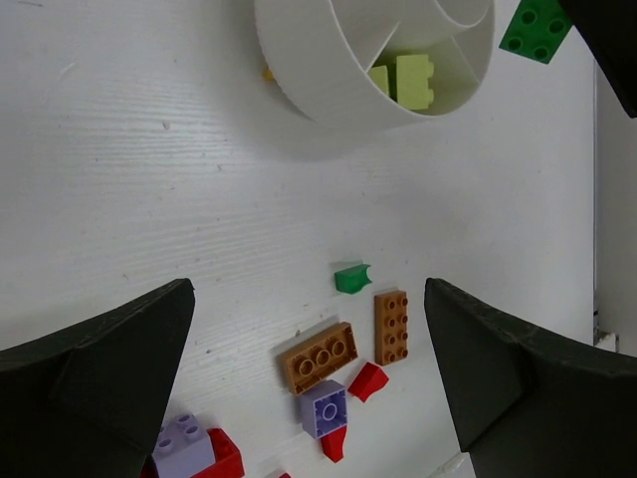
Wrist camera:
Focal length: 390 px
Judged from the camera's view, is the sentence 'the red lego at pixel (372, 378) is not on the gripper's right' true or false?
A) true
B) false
B)
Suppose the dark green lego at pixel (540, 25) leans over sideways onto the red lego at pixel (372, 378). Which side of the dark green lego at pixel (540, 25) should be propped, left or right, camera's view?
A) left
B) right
A)
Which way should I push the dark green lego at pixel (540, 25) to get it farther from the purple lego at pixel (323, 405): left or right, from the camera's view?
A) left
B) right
B)
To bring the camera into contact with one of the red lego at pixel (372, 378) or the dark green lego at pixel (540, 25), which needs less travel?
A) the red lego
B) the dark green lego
B)
